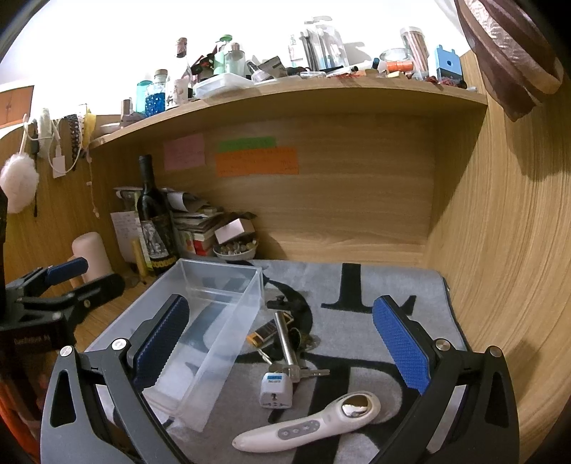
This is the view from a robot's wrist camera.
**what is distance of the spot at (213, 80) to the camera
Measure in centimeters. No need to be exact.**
Its depth is about 22 centimeters.

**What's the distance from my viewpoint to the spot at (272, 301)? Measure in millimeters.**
Depth: 377 millimeters.

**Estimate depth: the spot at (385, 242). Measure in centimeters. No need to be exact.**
About 49 centimeters from the camera.

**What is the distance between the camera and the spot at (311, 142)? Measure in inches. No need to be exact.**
Somewhere near 18 inches.

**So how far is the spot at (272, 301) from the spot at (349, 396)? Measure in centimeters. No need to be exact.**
About 22 centimeters.

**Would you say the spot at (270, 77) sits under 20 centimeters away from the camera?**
no

